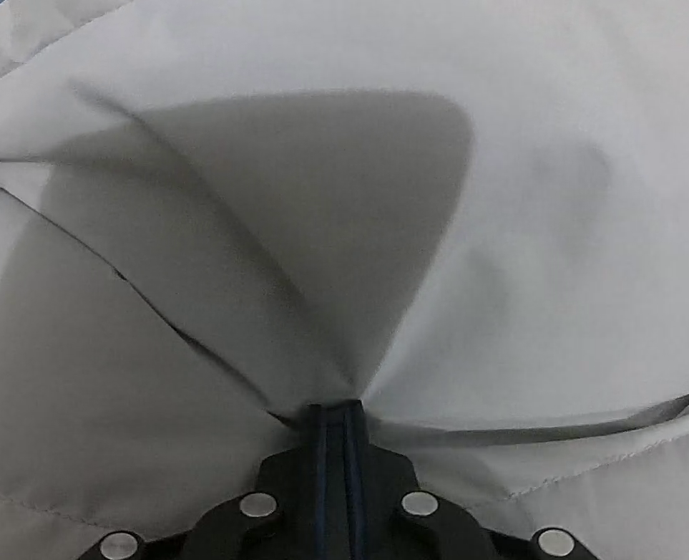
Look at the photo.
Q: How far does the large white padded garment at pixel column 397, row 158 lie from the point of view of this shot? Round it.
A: 13 cm, roughly.
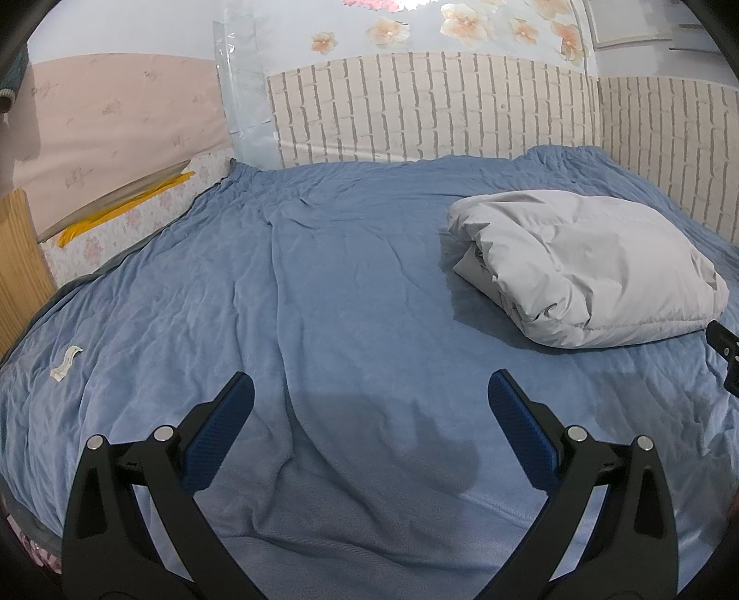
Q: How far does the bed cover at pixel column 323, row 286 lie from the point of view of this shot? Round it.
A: 45 cm, roughly.
